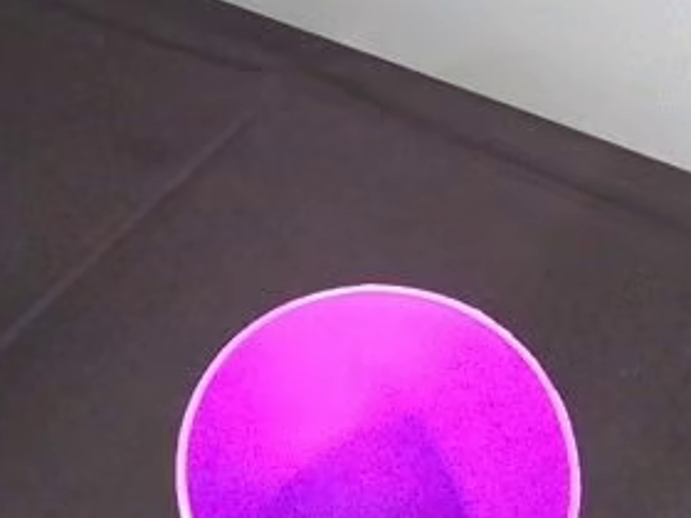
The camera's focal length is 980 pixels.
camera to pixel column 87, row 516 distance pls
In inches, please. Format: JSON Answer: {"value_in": 12.6}
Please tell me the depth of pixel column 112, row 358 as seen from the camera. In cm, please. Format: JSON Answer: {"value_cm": 36.6}
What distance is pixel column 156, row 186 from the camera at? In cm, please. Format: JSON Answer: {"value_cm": 43.2}
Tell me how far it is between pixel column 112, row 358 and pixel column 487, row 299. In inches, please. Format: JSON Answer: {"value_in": 5.8}
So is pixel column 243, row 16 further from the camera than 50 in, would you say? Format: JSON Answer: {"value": false}
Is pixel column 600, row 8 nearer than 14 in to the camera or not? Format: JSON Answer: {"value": false}
